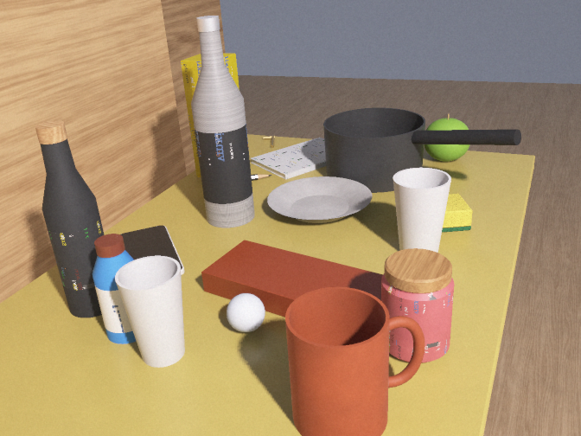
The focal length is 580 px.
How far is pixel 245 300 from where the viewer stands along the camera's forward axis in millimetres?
630

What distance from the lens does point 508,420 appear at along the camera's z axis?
167.3 cm

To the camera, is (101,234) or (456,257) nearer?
(101,234)

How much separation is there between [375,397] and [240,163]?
1.492 ft

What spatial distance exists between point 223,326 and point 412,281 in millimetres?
230

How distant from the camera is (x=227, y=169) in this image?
842mm

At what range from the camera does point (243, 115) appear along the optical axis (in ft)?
2.74

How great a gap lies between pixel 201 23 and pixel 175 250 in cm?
31.0

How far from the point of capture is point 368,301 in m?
0.51

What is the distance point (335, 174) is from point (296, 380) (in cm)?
55.2

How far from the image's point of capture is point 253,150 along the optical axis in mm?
1189

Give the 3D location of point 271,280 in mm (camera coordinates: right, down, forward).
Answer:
(-22, 74, 686)

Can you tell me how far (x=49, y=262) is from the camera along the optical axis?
3.434ft

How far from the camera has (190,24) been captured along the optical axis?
1905mm

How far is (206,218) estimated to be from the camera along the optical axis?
917 mm

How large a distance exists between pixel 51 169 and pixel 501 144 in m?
0.60

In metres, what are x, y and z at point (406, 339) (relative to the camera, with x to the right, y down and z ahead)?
(0.113, 0.118, 0.572)

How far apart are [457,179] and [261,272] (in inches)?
17.61

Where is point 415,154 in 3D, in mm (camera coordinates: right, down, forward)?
(203, -104, 962)
